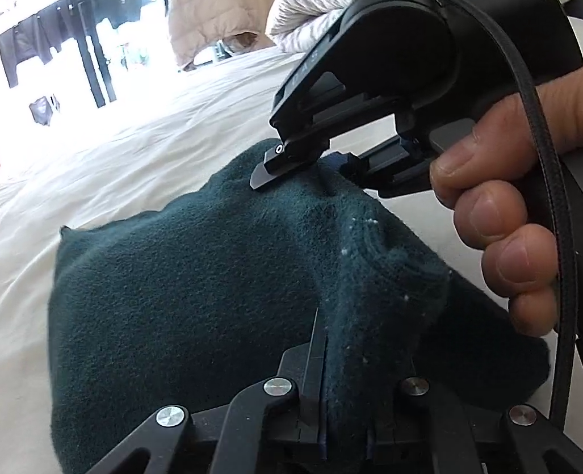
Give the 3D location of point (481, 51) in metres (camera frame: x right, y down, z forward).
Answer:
(0.064, -0.066, 0.098)

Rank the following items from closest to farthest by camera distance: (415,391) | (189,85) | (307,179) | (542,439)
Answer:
(542,439) → (415,391) → (307,179) → (189,85)

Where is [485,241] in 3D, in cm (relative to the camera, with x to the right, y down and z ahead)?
(6.1, 0.2, 9.9)

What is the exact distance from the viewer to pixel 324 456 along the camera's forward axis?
65 mm

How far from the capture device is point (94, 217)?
39.5 centimetres

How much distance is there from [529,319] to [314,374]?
68mm

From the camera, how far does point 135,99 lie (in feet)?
3.387

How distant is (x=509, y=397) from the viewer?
0.414ft

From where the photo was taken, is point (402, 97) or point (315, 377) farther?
point (402, 97)

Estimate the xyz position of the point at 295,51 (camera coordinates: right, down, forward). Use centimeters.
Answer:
(-0.4, -61.8, 106.8)

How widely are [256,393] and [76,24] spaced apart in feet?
7.752

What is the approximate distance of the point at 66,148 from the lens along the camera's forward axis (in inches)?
30.57

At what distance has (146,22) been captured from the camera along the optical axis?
7.251 ft

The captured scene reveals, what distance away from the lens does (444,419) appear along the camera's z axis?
61 mm

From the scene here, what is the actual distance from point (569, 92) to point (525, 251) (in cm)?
5.5

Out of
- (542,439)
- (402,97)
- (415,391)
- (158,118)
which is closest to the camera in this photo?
(542,439)

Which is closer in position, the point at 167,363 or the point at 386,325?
the point at 386,325

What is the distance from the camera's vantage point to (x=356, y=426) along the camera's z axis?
7.0cm

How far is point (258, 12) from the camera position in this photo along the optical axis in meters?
1.775

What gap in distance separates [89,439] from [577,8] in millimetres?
1305

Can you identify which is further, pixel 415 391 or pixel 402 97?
pixel 402 97

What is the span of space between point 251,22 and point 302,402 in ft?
6.671

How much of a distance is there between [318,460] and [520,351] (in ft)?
0.398
